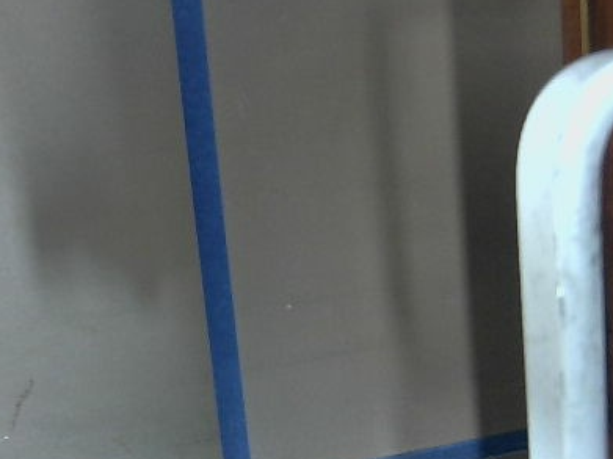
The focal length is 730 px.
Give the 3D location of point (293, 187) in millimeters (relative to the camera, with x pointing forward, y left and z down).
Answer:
(254, 4, -15)

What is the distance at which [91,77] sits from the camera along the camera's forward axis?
0.23m

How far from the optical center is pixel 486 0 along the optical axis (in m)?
0.26

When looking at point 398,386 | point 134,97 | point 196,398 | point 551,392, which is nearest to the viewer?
point 551,392

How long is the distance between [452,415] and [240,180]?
0.12 m

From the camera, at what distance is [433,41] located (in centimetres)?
26.0

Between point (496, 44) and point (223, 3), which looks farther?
point (496, 44)

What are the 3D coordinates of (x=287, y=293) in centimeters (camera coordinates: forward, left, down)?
(26.0, 0.7, 2.3)

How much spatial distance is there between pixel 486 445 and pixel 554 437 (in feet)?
0.53

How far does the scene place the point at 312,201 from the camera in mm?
257

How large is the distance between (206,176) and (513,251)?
121 mm

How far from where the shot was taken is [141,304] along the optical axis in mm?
246

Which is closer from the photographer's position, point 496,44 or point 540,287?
point 540,287

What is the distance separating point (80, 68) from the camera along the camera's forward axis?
0.23 m

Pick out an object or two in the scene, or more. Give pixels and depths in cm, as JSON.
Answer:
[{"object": "pale handle", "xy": [558, 312], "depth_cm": 13.5}]

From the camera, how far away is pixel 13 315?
0.24 m

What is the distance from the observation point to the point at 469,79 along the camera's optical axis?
0.871ft

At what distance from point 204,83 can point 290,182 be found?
0.04 metres
